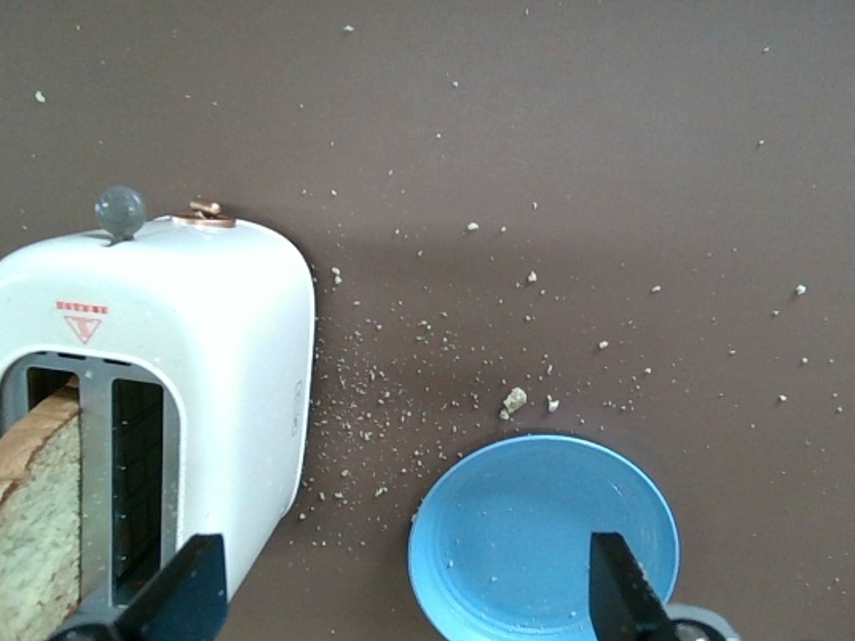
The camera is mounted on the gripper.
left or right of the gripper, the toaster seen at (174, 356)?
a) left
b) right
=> a)
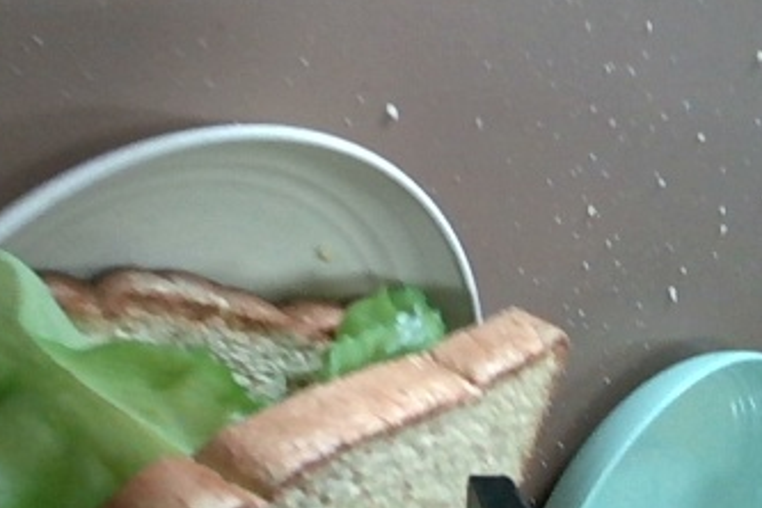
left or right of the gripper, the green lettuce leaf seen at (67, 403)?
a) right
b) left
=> b)
